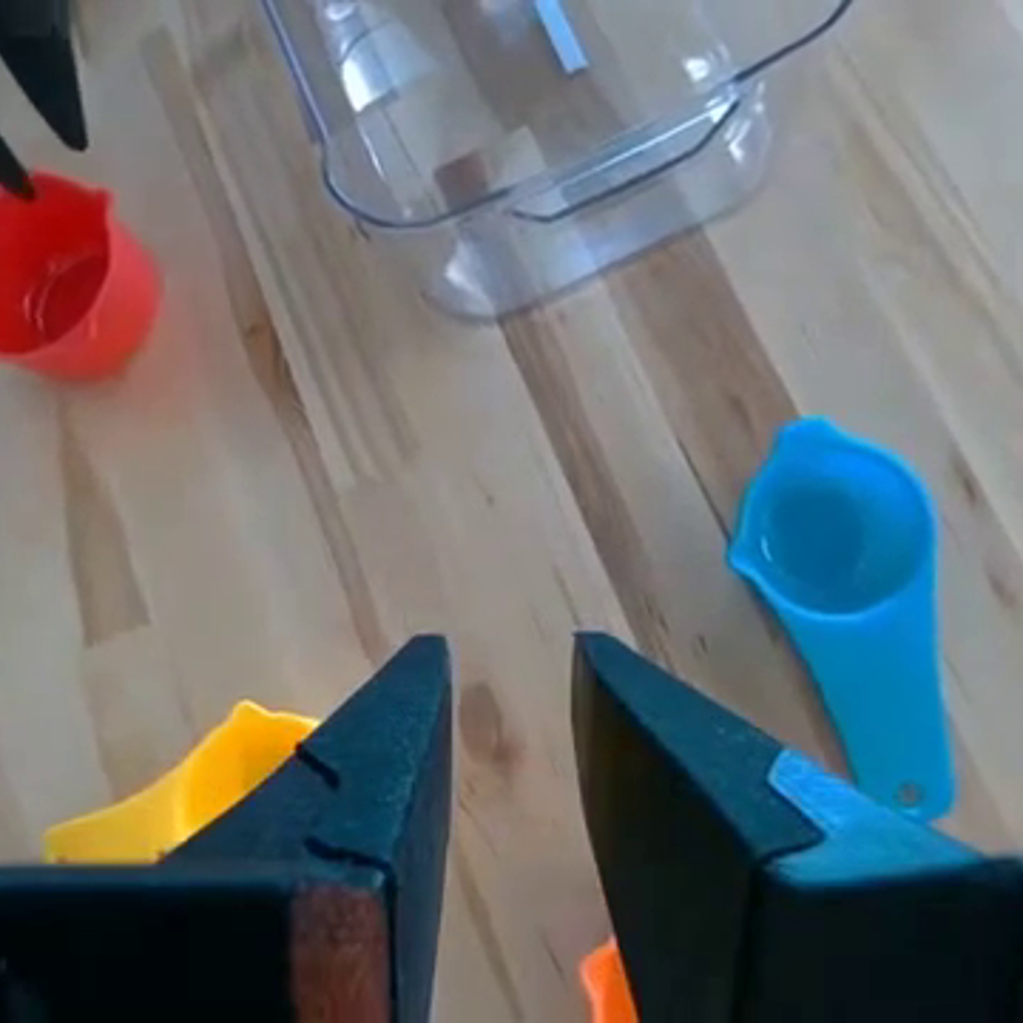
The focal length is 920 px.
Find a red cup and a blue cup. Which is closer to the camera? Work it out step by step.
Red cup: at (52, 285), depth ≈ 42.5 cm
Blue cup: at (834, 549), depth ≈ 31.7 cm
Compare the depths: 31.7 < 42.5
Closer to the camera: blue cup
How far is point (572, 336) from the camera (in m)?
0.37
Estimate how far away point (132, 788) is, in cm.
37.9
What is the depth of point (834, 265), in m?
0.35
